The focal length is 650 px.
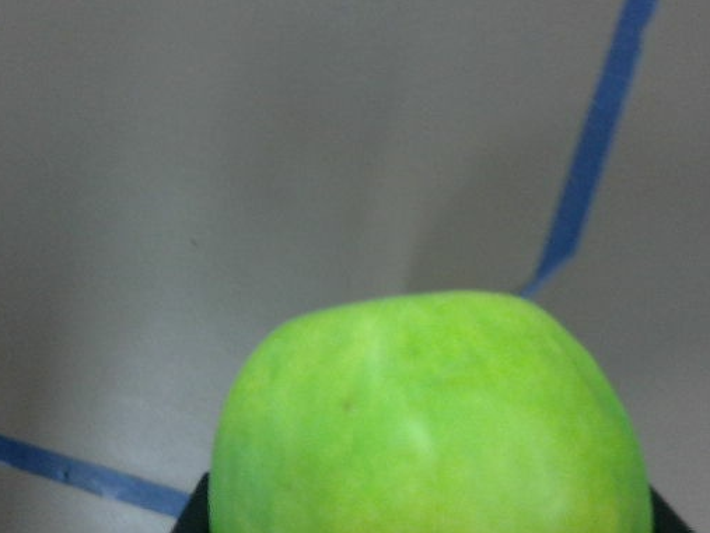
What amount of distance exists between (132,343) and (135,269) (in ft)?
0.08

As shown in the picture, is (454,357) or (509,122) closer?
(454,357)

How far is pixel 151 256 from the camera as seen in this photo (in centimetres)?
21.9

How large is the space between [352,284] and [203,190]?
0.06 meters

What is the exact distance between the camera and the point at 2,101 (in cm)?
22.2

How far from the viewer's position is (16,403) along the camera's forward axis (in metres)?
0.23

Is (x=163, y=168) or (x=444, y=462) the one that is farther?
(x=163, y=168)

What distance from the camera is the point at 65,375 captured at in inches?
8.87

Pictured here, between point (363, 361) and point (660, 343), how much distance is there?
0.11 m

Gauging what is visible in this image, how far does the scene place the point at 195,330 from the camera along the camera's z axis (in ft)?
0.72

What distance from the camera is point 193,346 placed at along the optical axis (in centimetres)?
21.9

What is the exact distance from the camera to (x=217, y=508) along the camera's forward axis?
5.18 inches

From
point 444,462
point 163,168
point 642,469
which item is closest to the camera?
point 444,462

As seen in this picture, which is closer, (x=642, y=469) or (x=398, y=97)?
(x=642, y=469)

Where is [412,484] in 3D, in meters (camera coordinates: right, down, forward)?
(0.010, 0.040, 0.119)

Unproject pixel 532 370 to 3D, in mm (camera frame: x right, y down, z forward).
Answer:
(38, 22, 140)

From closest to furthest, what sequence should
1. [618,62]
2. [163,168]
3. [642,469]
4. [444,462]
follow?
[444,462] → [642,469] → [618,62] → [163,168]

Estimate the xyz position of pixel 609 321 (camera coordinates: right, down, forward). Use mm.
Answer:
(79, 17, 202)

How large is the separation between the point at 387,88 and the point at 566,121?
5.7cm

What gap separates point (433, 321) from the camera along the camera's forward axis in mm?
141

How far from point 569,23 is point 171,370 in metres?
0.17

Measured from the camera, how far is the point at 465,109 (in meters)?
0.20

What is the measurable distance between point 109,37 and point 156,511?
0.16 m
